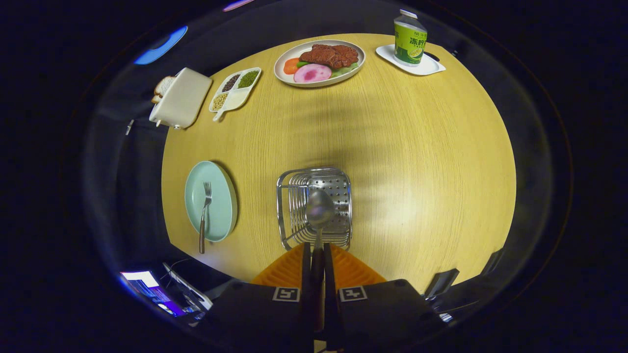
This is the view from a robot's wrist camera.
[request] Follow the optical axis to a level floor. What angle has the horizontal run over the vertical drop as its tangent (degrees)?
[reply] 18
